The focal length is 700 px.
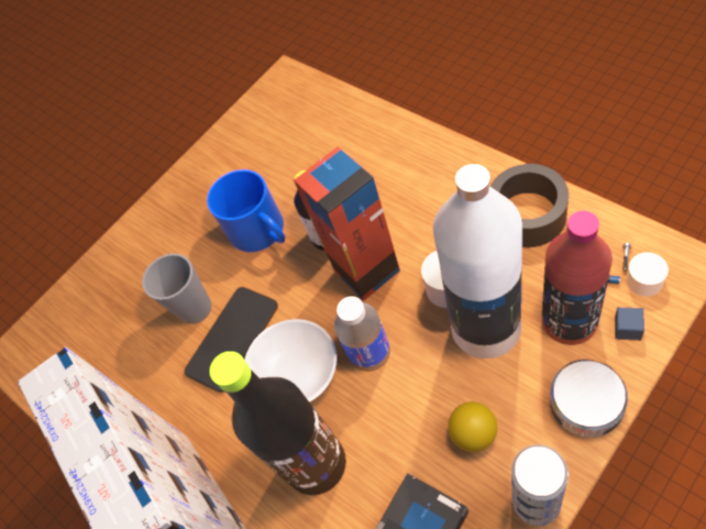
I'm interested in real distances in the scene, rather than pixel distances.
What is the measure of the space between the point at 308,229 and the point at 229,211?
0.150 meters

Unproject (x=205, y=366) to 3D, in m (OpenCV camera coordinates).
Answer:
(-0.196, 0.136, 0.933)

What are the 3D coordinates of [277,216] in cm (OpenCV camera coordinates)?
(-10.8, -7.0, 101.1)

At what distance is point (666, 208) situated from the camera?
73.54 inches

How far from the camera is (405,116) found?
43.26 inches

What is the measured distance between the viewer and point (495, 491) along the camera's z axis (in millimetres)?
784

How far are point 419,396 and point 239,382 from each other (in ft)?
1.085

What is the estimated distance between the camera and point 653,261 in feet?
2.795

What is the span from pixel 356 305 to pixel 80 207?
176.3cm

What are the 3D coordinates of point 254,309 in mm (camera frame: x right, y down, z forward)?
(-135, 62, 963)

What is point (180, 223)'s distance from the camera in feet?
3.538

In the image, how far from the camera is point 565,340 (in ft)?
2.770

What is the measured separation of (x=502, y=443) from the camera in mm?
809

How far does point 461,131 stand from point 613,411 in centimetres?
149.5

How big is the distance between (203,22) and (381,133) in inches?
72.16

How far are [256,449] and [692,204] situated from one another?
1.595 metres

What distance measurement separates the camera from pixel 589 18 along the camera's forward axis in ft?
7.489

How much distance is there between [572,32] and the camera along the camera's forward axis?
89.20 inches
